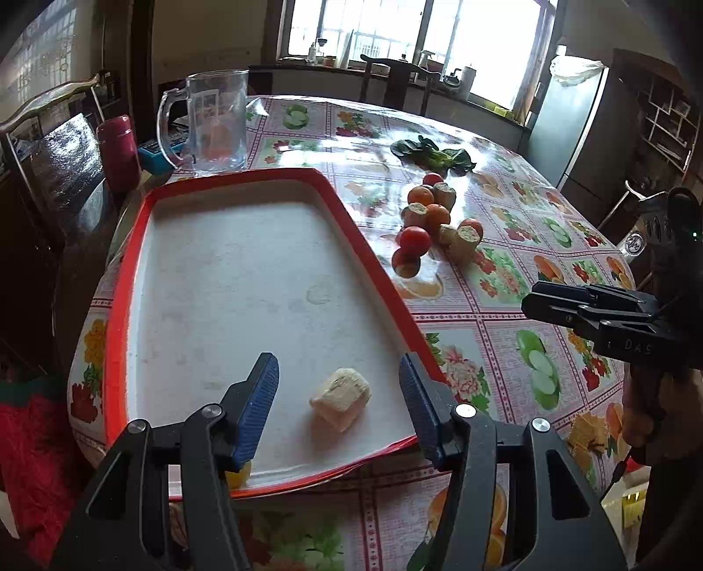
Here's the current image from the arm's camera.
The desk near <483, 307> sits 23.9 centimeters from the camera.
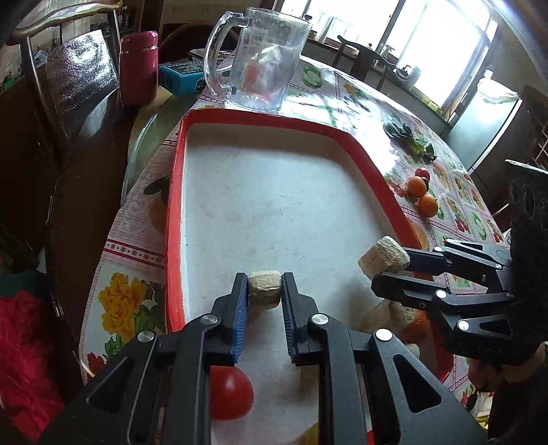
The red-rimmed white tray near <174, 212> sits 12.3 centimeters from the camera.
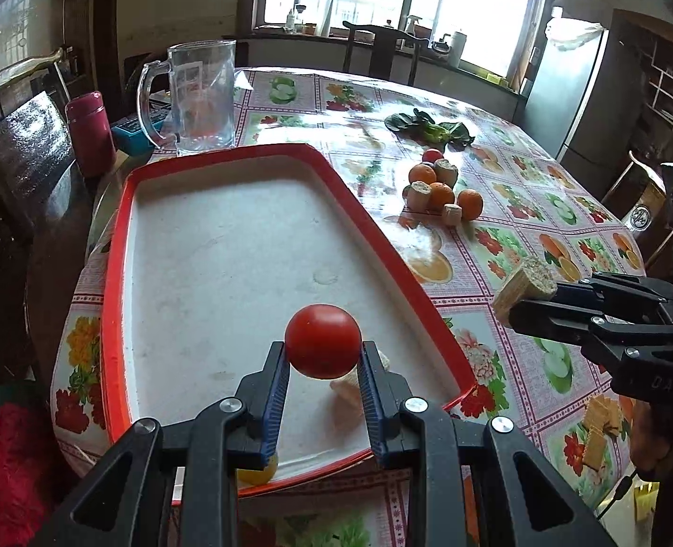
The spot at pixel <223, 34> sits 112.2 centimeters from the camera.
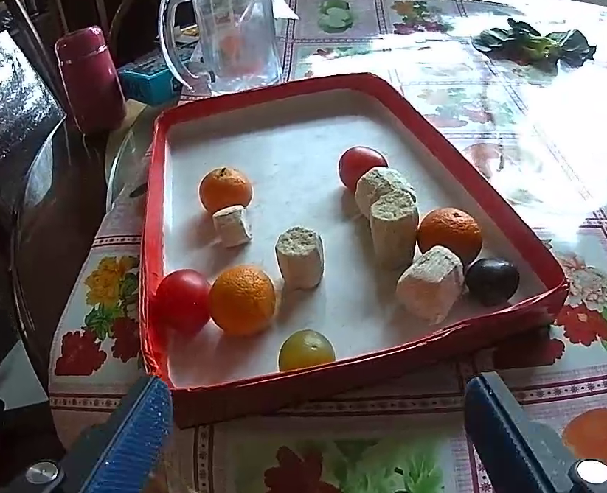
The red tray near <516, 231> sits 23.8 centimeters from the camera.
